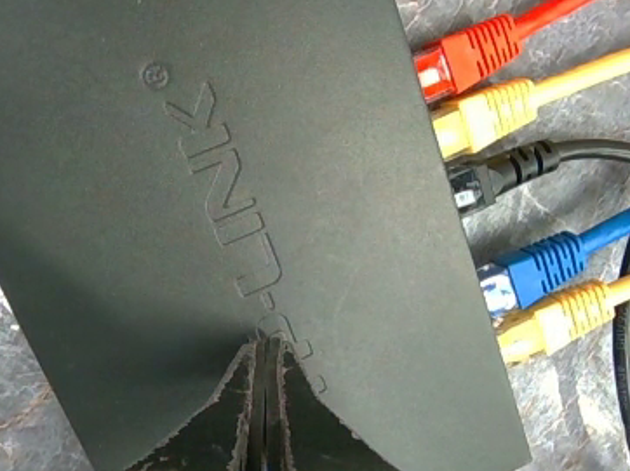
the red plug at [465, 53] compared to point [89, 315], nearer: point [89, 315]
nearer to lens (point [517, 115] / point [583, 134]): point [517, 115]
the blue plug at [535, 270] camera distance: 17.8 cm
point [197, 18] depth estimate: 13.7 cm
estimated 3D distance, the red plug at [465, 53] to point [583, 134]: 5.4 cm
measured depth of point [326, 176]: 15.0 cm
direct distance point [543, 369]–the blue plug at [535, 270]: 4.3 cm
